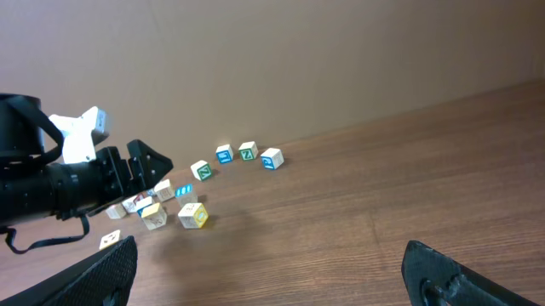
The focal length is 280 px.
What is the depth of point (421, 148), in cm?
45.5
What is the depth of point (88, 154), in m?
0.329
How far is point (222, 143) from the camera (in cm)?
64.8
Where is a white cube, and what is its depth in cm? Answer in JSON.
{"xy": [224, 151], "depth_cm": 62.0}
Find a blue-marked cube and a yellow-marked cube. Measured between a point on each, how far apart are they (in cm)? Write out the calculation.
Blue-marked cube: pixel (186, 195), depth ≈ 49.1 cm
Yellow-marked cube: pixel (154, 213), depth ≈ 45.8 cm
Difference across the image ≈ 5.0 cm
Depth difference = 49.1 - 45.8 = 3.3 cm
Straight-line distance = √(difference across the image² + depth difference²) = √(5.0² + 3.3²) = 6.0 cm
